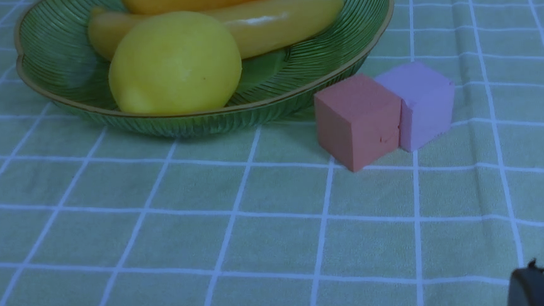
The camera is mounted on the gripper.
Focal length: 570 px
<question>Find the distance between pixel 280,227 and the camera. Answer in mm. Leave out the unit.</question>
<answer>292</answer>
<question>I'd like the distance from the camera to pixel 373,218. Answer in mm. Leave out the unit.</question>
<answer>288</answer>
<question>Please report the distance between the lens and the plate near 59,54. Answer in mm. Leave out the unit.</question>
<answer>414</answer>
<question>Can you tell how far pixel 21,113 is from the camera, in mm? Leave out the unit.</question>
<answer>398</answer>
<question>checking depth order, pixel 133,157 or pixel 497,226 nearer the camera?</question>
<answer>pixel 497,226</answer>
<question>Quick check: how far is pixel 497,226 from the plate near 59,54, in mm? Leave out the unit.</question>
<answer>310</answer>
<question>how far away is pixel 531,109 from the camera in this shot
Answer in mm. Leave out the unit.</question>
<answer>339</answer>
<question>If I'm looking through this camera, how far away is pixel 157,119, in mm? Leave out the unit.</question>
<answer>313</answer>
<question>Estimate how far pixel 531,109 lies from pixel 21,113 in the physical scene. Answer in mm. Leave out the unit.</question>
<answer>327</answer>
